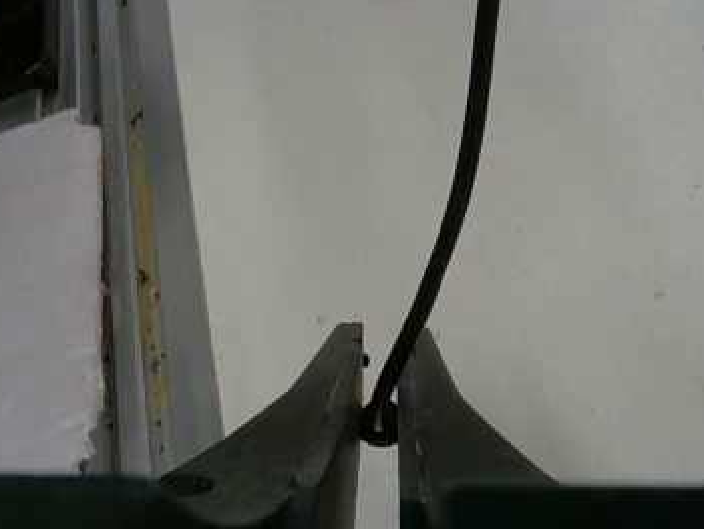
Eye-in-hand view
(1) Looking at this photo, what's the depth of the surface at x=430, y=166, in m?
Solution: Depth: 0.268 m.
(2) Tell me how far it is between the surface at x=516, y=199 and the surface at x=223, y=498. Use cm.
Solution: Around 19.5 cm, point to point.
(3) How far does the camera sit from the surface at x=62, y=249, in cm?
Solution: 29.4 cm, roughly.
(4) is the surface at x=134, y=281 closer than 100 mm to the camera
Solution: no
